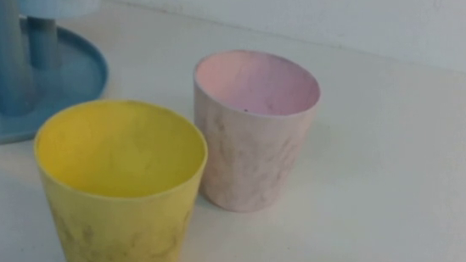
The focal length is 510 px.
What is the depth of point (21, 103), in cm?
38.4
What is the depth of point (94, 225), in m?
0.23
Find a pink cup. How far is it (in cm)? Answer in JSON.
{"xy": [255, 99], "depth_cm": 35.5}
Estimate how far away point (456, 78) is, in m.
0.58
